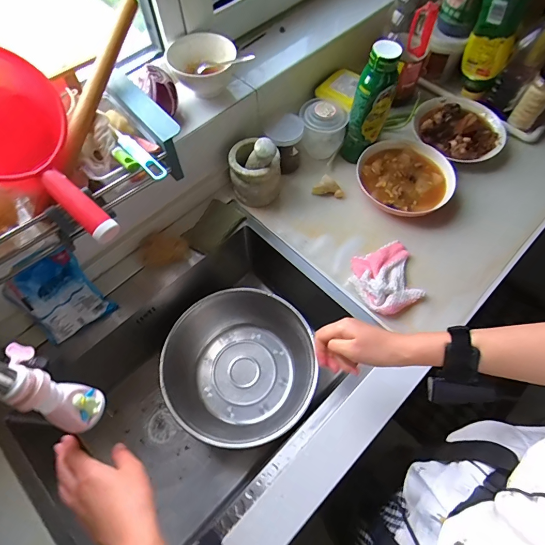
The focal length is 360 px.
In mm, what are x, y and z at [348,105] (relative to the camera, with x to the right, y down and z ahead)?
(168, -372, 808)

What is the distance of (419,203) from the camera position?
30.70 inches

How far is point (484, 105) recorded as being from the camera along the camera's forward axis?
930 millimetres

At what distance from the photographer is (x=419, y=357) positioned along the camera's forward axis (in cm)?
43.9

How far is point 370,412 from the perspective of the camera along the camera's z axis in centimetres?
58.1

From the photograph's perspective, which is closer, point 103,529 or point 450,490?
point 103,529

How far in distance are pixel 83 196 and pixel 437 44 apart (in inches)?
35.23

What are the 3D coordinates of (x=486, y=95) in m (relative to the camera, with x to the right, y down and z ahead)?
(0.538, -0.445, 0.913)

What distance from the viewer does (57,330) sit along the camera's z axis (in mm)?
647

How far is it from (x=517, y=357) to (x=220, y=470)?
593 mm

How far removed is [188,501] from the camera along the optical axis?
71.3cm

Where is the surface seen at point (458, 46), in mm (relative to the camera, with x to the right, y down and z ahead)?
(450, -544, 877)

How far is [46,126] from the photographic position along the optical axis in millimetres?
524

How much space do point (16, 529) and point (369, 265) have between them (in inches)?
30.40

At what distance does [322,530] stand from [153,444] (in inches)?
27.94

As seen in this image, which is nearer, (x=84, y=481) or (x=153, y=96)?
(x=84, y=481)

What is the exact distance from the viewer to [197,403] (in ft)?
2.521

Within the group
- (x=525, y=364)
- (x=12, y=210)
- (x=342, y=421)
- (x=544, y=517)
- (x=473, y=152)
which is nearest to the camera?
(x=544, y=517)

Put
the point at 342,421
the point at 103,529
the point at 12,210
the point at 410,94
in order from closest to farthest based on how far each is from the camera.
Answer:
1. the point at 103,529
2. the point at 12,210
3. the point at 342,421
4. the point at 410,94

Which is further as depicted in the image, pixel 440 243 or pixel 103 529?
pixel 440 243

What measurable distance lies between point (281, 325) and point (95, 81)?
1.882 feet

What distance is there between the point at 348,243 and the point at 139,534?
60.3 cm

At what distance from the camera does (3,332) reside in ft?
2.135
